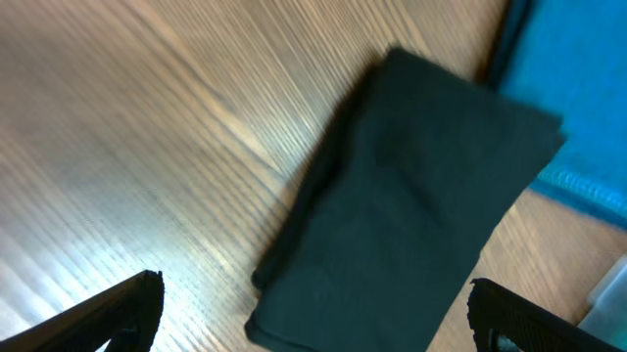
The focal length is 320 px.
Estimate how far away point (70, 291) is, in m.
0.22
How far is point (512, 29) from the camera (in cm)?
25.8
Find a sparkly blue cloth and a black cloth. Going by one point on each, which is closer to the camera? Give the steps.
Sparkly blue cloth: pixel (558, 69), depth ≈ 24.8 cm
Black cloth: pixel (434, 152), depth ≈ 21.8 cm
Depths: 21.8 < 24.8
Answer: black cloth
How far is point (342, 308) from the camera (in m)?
0.22
